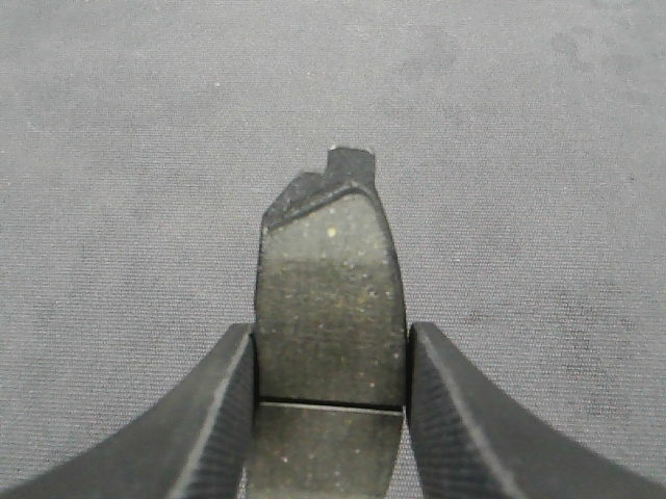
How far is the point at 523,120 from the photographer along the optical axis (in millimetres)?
376

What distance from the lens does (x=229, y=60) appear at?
0.421m

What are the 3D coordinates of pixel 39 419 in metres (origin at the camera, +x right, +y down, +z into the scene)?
(-0.161, 0.101, 0.284)

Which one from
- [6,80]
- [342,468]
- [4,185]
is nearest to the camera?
[342,468]

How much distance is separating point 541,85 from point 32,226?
1.244 feet

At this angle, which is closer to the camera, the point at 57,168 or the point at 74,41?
the point at 57,168

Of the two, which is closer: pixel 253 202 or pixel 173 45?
pixel 253 202

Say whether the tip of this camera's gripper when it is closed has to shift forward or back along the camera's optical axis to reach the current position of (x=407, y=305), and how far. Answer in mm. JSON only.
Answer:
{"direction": "forward", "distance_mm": 187}

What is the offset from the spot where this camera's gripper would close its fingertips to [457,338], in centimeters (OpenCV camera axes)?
(7.2, 2.9, 17.6)

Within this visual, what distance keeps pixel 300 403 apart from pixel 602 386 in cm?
23.0

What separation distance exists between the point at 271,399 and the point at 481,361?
0.666 ft

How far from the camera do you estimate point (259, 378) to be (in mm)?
113

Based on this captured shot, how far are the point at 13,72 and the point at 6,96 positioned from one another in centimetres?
2.7

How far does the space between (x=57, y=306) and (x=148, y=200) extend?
0.088 metres

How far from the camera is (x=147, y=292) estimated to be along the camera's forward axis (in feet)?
1.047

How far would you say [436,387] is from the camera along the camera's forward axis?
0.306 ft

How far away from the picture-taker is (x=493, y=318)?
11.86 inches

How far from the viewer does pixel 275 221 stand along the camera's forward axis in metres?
0.113

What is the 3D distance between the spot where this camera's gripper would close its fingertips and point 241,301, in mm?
201

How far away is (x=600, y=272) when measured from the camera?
0.313 meters

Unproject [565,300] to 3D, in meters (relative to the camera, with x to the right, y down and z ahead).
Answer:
(0.138, 0.039, 0.305)

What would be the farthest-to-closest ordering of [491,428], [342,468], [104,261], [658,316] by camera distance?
[104,261], [658,316], [342,468], [491,428]

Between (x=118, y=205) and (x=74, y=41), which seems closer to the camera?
(x=118, y=205)

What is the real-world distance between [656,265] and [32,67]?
0.486 metres

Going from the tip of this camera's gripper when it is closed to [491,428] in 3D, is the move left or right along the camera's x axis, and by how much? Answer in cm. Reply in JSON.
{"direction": "right", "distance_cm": 2.3}

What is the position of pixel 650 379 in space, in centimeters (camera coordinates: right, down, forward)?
(17.3, 7.8, 28.0)

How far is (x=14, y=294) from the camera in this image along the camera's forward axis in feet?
1.058
